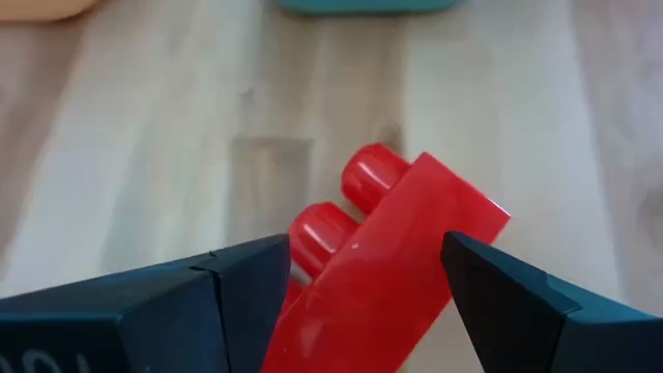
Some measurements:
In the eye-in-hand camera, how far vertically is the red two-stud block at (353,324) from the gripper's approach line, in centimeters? down: 2.4
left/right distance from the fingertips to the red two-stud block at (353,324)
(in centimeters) left: 0.4
